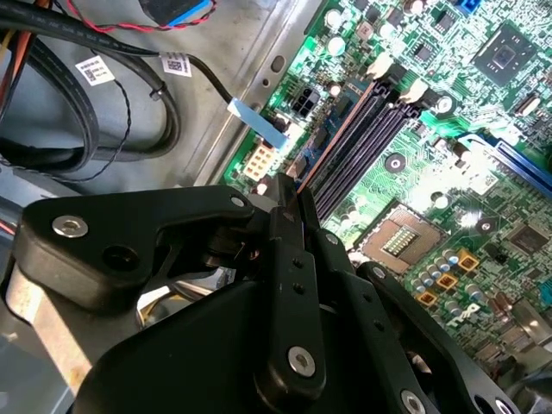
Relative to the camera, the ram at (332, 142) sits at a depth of 16.2 centimeters.
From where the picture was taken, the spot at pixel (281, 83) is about 18.0 centimeters away.
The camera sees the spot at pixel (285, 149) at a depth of 18.9 centimeters.
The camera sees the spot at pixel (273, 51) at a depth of 18.3 centimeters.
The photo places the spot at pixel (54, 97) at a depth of 19.8 centimeters.
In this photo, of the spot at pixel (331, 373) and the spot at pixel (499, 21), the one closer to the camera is the spot at pixel (331, 373).
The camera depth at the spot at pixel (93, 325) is 6.3 centimeters.
